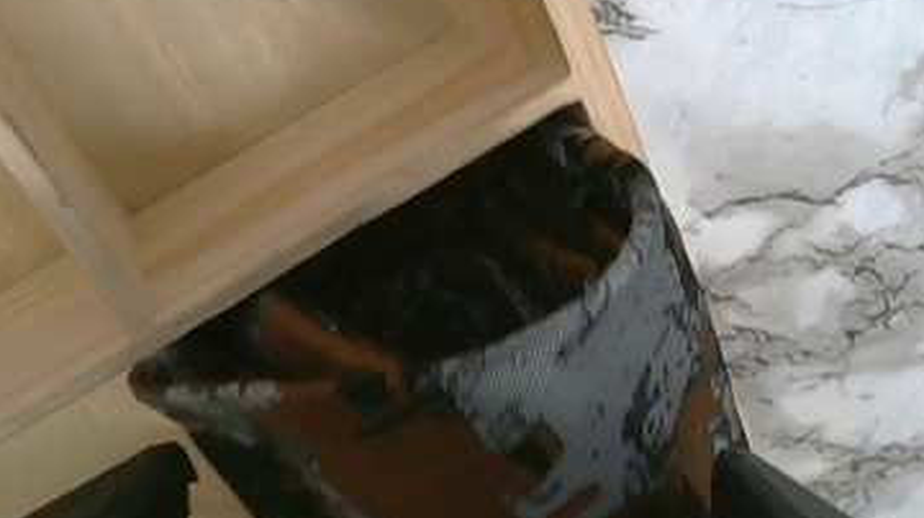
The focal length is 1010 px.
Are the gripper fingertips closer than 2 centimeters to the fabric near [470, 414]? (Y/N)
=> N
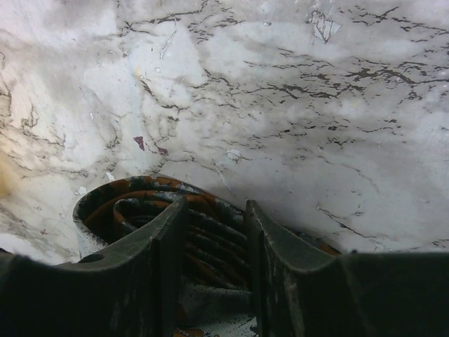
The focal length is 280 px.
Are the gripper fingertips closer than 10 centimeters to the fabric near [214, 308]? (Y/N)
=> Y
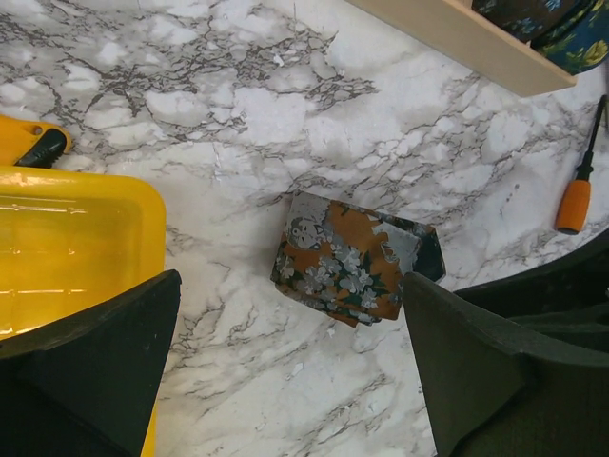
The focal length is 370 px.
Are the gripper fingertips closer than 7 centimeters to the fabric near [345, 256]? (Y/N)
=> N
